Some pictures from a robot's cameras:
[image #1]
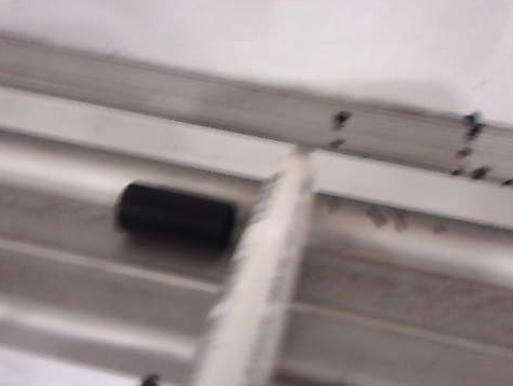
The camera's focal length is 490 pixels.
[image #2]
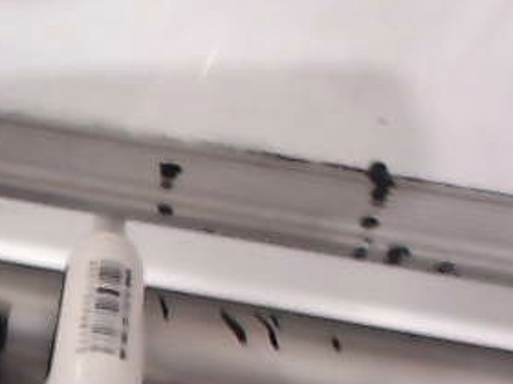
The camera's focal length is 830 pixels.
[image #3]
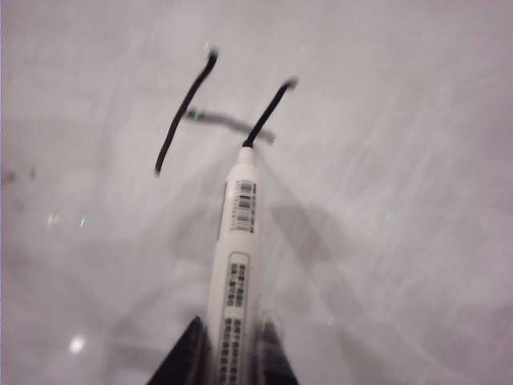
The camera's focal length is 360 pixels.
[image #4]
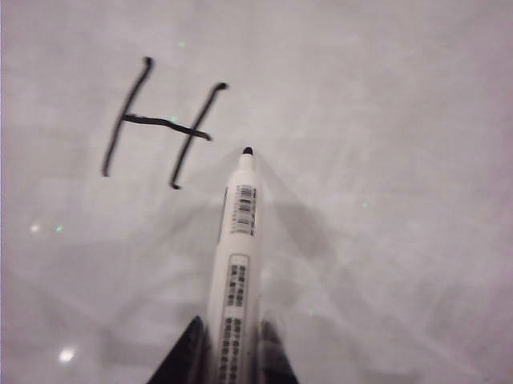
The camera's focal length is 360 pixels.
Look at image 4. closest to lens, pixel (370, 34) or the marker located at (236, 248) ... marker located at (236, 248)
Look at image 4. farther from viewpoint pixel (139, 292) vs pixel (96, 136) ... pixel (139, 292)
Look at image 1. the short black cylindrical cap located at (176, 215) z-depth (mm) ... 141
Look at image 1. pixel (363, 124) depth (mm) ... 141
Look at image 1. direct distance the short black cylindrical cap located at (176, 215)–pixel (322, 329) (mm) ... 52
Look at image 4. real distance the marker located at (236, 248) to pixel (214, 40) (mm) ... 94
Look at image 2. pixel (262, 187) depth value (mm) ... 151
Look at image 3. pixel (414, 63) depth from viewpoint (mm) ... 137
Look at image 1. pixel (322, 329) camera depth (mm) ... 122
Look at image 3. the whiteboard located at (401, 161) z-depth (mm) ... 149
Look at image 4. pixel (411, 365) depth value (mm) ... 194
